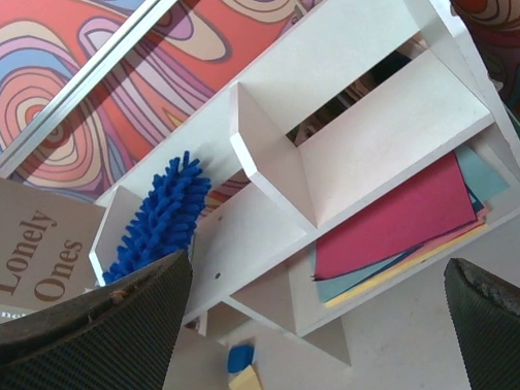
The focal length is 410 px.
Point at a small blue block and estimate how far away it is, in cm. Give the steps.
Location: (241, 356)
Edge pixels: (240, 345), (240, 370)
Apparent span = 370 - 345 = 25 px
Real span ≈ 4.3 cm
Distance = focal length × real span / apparent span = 410 × 4.3 / 25 = 70.5 cm
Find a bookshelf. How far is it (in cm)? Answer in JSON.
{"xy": [441, 104], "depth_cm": 37.7}
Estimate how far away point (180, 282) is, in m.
0.14
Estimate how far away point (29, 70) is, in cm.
65.3
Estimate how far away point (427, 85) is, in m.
0.41
